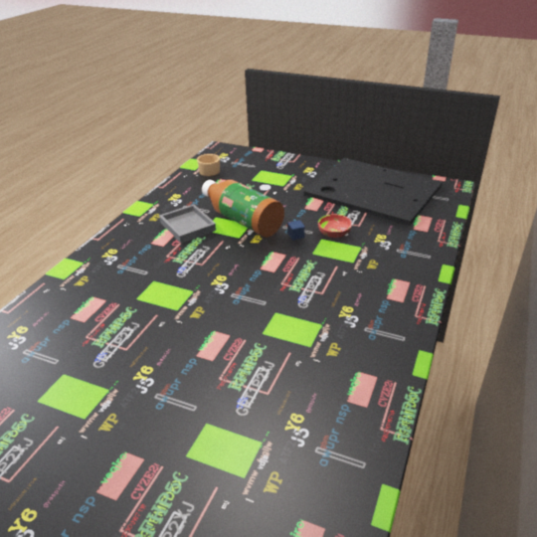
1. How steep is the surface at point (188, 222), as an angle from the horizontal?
0 deg
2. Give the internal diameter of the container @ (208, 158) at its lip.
43 mm
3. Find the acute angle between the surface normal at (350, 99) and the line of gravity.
90 deg
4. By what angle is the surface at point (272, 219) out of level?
90 deg
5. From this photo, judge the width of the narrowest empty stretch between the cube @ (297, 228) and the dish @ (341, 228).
30 mm
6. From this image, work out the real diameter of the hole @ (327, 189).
29 mm
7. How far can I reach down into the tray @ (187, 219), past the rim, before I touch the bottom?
11 mm
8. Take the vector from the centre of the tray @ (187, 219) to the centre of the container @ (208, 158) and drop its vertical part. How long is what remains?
221 mm
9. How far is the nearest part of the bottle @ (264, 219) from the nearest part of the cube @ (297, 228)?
16 mm
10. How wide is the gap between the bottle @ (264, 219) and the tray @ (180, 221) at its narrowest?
19 mm
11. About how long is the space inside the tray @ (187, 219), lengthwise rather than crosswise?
75 mm
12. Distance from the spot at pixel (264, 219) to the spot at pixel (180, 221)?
168 mm
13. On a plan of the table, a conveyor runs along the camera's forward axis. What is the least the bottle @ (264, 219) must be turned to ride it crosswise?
45 deg
